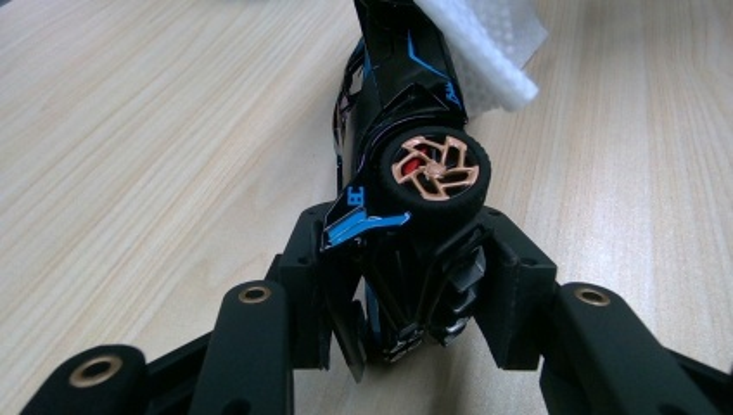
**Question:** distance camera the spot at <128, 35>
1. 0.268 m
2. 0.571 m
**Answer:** 1

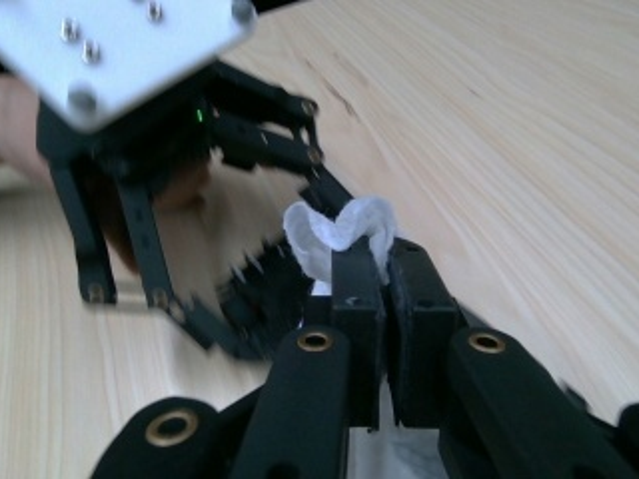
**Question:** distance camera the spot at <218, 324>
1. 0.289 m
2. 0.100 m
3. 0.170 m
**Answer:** 3

